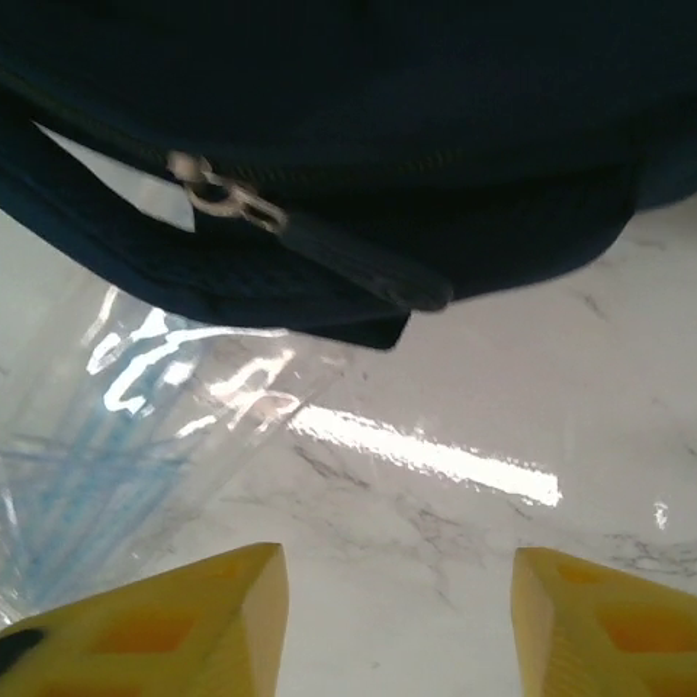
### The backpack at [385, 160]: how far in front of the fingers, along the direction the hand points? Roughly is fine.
Close to 3 centimetres.

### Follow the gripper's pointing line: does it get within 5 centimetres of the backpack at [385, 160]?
no

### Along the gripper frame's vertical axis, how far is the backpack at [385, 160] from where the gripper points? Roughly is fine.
It's 6 centimetres up.

